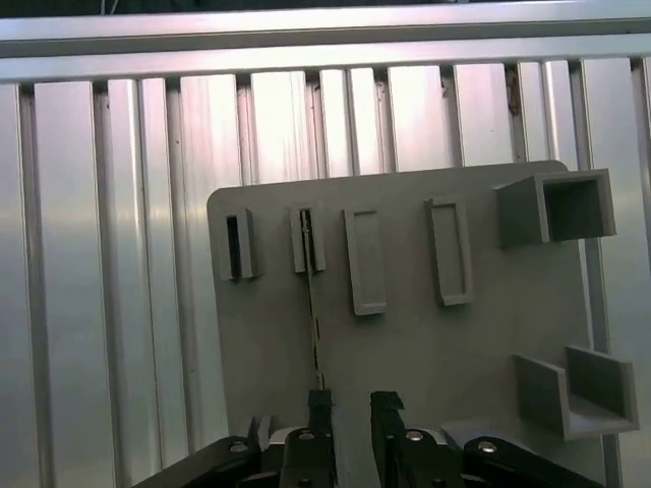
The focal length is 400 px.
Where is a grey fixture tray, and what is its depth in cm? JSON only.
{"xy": [432, 295], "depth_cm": 22.3}
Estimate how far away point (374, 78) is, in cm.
23.7
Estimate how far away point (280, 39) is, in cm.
23.2
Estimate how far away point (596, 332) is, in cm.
23.7
